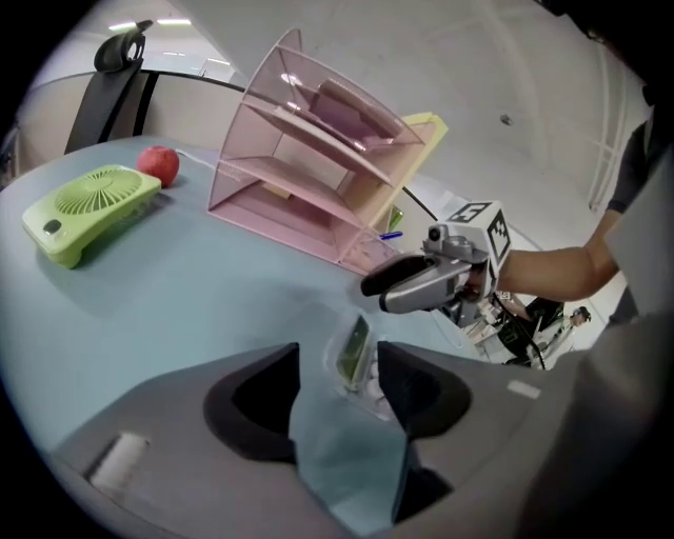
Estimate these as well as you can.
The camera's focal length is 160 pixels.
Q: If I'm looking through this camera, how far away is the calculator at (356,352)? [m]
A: 0.153 m
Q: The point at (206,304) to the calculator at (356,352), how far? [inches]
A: 6.0 in
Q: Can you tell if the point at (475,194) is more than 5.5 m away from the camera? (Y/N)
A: N
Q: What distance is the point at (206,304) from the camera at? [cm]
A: 11.7 cm
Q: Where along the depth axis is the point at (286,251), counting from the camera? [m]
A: 0.243 m
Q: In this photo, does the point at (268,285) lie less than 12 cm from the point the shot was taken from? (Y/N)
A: N
